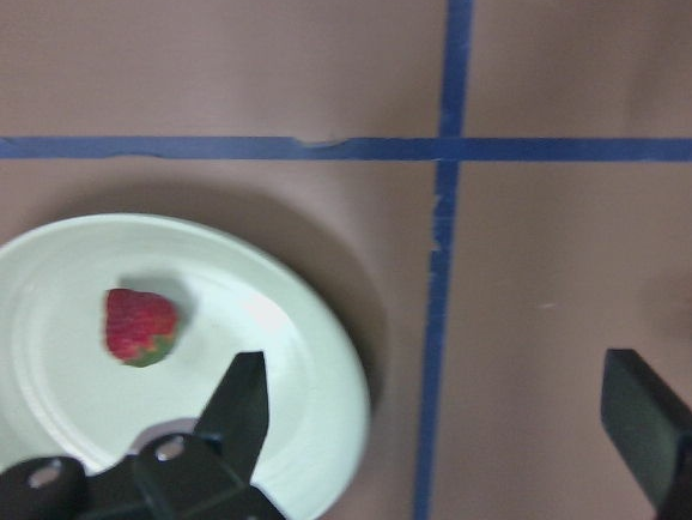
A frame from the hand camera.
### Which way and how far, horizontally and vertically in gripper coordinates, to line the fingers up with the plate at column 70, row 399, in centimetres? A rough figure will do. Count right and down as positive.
(-18, 7)

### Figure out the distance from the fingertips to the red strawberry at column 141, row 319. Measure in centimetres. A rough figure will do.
14

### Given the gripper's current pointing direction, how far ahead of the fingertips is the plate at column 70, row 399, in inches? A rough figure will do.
4

